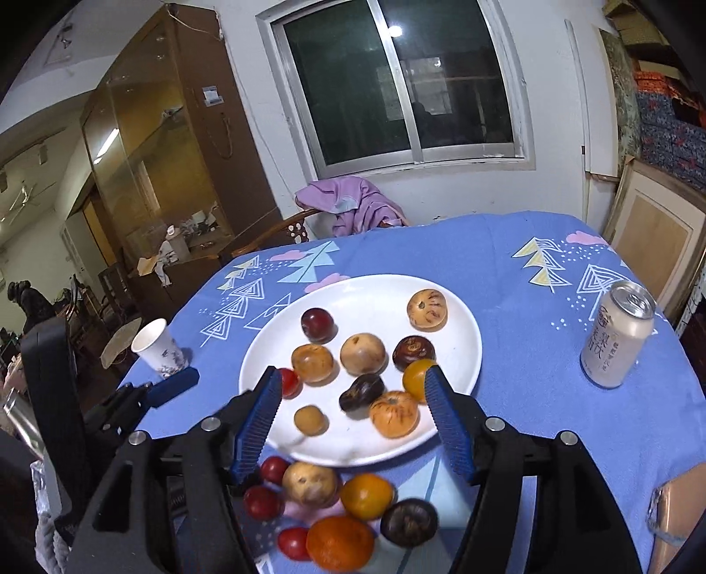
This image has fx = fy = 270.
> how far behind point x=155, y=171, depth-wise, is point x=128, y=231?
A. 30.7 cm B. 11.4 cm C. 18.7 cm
A
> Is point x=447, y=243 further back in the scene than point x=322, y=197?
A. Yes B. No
B
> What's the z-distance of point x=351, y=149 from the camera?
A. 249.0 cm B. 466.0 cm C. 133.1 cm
C
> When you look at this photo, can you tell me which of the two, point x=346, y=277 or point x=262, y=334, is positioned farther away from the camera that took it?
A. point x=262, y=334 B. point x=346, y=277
B
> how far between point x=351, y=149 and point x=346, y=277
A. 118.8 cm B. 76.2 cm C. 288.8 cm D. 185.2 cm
A
